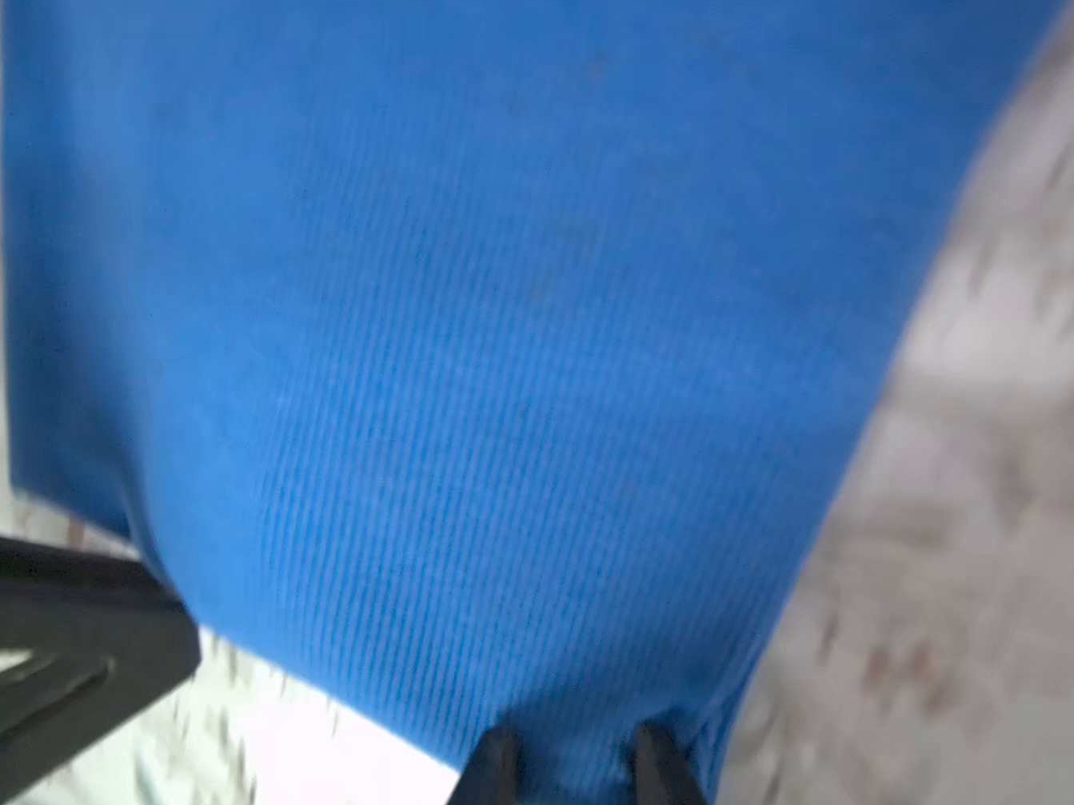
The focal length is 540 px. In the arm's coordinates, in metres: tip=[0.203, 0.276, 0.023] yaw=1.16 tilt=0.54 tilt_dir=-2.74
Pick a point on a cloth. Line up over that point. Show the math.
Cloth: at (467, 276)
Going straight down, the gripper lands at: (579, 750)
Offset right in the image ≈ -0.014 m
Offset up in the image ≈ 0.078 m
Image right, in the arm's axes = (cos(yaw), sin(yaw)) = (cos(1.16), sin(1.16)) = (0.399, 0.917)
Image up, in the arm's axes = (-sin(yaw), cos(yaw)) = (-0.917, 0.399)
Move = offset right × image right + offset up × image up = -0.014 × (0.399, 0.917) + 0.078 × (-0.917, 0.399) = (-0.077, 0.018) m
Target = tip + move = (0.203, 0.276) + (-0.077, 0.018) = (0.126, 0.294) m
Length of the move = √((-0.077)² + 0.018²) = 0.079 m
Lined up already (within 0.02 m)? 0.079 ≥ 0.02, so no
